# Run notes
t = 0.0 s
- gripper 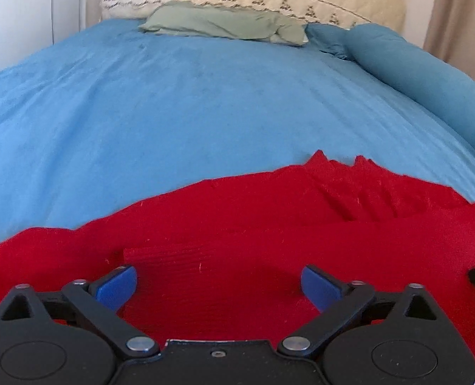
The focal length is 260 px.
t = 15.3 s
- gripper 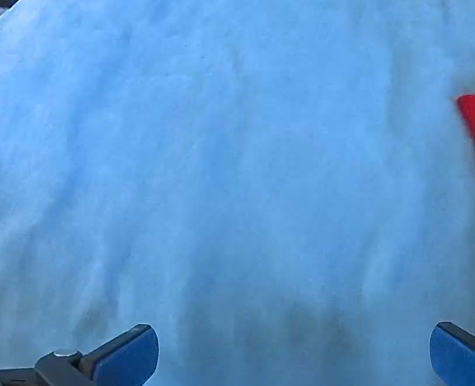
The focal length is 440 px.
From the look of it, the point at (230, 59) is 27.0 cm from the camera.
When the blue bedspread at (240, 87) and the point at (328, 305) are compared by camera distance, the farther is the blue bedspread at (240, 87).
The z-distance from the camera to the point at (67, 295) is 17.3 cm.
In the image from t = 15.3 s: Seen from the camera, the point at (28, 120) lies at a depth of 24.1 cm.
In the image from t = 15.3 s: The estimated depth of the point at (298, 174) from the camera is 21.2 cm.
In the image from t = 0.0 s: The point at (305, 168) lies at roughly 23.7 cm from the camera.
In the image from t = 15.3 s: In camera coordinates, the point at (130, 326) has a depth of 16.5 cm.
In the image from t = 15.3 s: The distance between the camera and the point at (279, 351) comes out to 15.8 cm.
